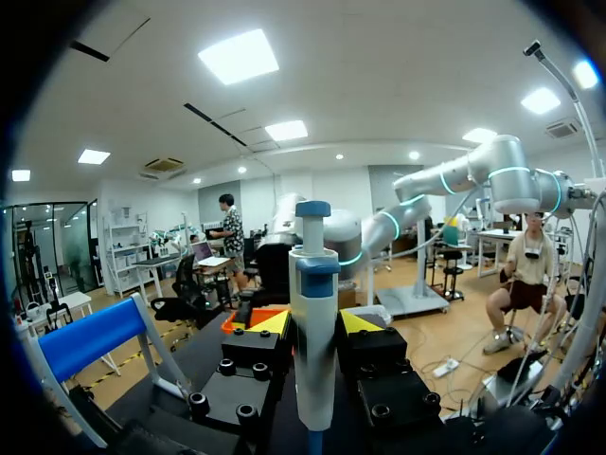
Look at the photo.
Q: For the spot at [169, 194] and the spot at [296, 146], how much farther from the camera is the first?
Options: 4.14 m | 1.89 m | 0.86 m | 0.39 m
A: 0.86 m
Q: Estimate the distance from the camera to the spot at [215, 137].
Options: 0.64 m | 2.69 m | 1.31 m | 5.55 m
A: 2.69 m
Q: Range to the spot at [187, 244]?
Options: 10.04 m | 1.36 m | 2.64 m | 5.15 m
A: 2.64 m
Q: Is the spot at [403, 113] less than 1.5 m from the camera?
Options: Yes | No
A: No
